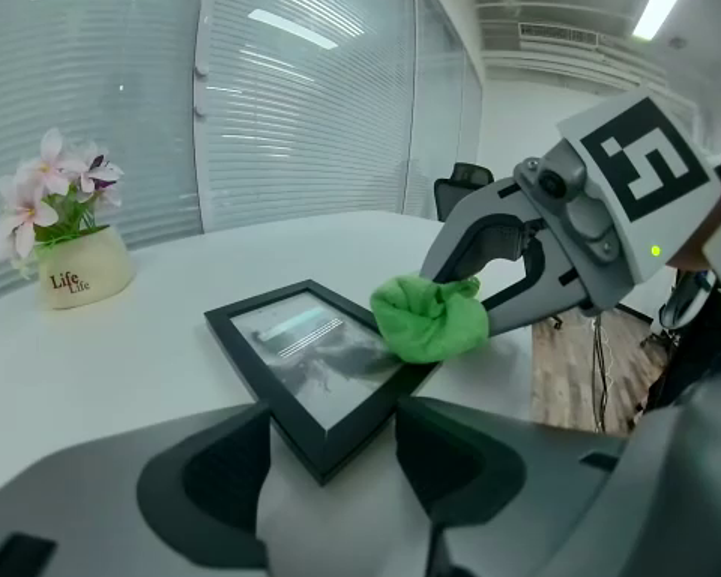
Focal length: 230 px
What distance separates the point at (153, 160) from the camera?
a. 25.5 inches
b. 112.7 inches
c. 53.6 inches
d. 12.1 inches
d.

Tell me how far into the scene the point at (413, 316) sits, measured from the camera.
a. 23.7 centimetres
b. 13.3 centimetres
b.

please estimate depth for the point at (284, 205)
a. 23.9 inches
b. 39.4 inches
a.

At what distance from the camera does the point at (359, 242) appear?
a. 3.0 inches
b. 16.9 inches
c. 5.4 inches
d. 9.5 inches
b.

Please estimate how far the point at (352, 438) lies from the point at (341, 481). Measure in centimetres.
2.0 centimetres

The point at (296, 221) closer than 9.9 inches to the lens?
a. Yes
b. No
b.

